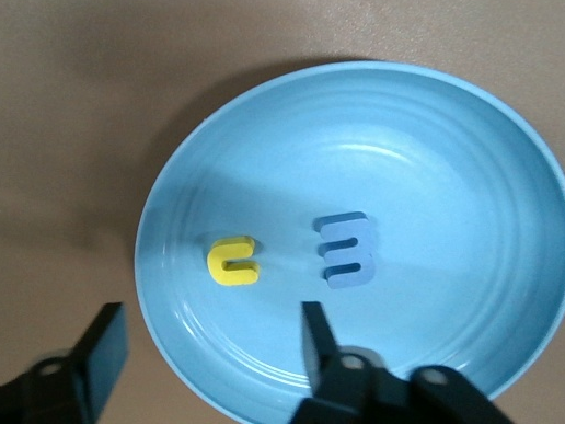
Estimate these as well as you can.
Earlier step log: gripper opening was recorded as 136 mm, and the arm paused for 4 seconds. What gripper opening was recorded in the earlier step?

136 mm

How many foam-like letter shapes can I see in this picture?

Two

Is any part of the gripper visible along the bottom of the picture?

Yes, it is

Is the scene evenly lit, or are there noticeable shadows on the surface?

Noticeable shadows

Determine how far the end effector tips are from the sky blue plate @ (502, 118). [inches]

About 5.5 in

